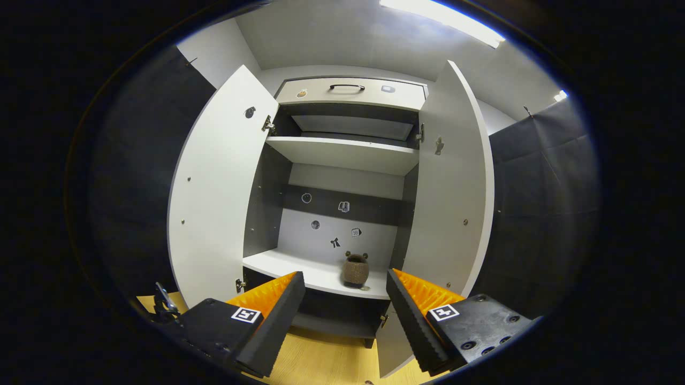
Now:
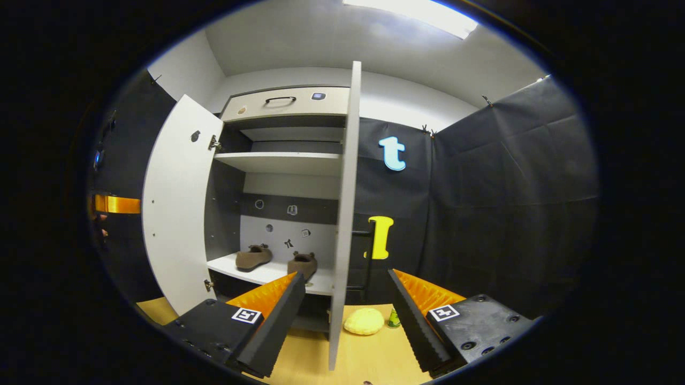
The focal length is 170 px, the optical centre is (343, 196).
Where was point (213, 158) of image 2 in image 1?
[266, 140]
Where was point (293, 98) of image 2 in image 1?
[361, 87]
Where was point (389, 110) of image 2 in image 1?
hidden
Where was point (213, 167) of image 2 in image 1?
[264, 150]
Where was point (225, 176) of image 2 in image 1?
[274, 162]
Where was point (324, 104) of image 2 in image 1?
[394, 97]
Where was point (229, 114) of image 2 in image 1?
[285, 96]
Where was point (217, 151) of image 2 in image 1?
[270, 133]
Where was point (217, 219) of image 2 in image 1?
[259, 210]
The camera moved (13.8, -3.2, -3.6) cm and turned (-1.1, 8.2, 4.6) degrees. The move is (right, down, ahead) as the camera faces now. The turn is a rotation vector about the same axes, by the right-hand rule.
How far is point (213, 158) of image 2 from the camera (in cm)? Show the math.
Match in image 1: (266, 140)
Lens distortion: too large to triangulate
Depth by eye ≈ 47.9 cm
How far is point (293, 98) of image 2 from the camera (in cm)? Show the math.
Match in image 1: (361, 87)
Lens distortion: too large to triangulate
Depth by eye ≈ 48.2 cm
